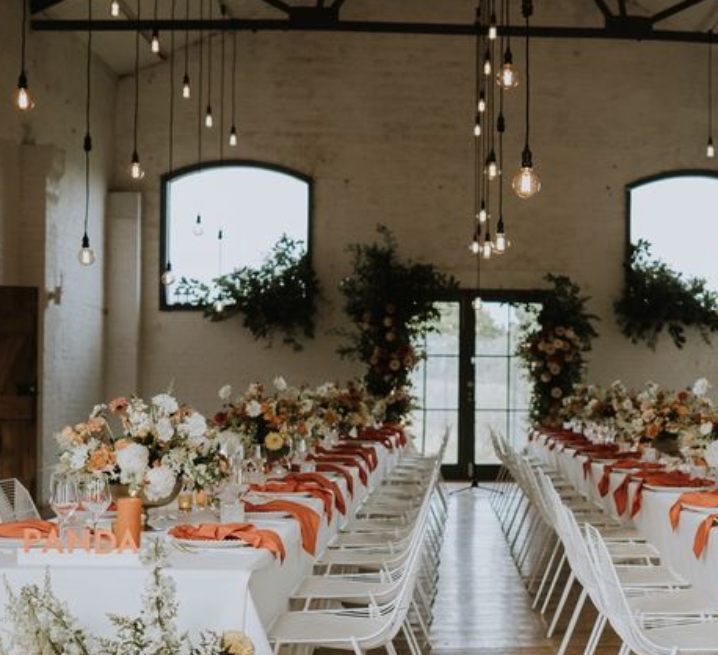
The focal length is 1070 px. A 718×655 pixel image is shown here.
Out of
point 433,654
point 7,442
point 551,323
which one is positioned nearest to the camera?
point 433,654

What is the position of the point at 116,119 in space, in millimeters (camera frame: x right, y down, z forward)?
(-3181, -2720, 14130)

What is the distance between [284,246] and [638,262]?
15.1 ft

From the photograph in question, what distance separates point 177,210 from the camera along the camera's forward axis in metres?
14.2

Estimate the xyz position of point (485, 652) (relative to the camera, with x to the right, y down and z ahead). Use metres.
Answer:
(0.64, 1.65, 5.39)

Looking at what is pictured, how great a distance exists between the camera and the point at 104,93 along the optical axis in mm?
13671

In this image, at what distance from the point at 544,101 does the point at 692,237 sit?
265 cm

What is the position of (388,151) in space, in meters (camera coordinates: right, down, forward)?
(0.37, -2.30, 14.17)

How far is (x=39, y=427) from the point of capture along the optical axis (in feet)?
36.6

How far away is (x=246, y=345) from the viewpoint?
13955mm

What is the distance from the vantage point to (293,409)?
661 centimetres

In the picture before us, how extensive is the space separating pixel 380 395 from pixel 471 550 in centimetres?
465

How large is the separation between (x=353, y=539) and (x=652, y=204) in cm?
981

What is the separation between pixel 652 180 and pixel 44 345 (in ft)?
26.7

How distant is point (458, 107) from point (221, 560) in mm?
11487

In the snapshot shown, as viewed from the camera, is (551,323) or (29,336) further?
(551,323)

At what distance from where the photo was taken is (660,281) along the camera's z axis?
13.9 meters

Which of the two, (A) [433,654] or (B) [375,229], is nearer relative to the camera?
(A) [433,654]

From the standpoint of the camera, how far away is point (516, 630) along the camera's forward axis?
5.87m

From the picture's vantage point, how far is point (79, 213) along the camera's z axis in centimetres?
1247

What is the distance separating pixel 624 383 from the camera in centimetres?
1418

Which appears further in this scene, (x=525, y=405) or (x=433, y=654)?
(x=525, y=405)

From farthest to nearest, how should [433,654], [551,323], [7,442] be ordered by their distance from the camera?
[551,323] > [7,442] > [433,654]
